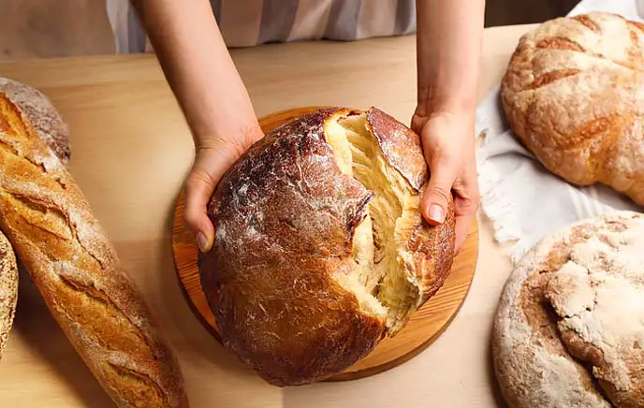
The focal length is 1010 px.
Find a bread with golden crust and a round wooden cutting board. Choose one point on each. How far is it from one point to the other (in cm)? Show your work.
Bread with golden crust: at (323, 244), depth ≈ 85.1 cm
Round wooden cutting board: at (386, 348), depth ≈ 101.7 cm
Gap across the image ≈ 12.8 cm
Depth gap = 101.7 − 85.1 = 16.6 cm
Distance = √(gap across the image² + depth gap²) = √(12.8² + 16.6²) = 21.0 cm
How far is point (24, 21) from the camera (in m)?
1.26
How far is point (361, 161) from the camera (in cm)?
89.8
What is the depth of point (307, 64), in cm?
119.9
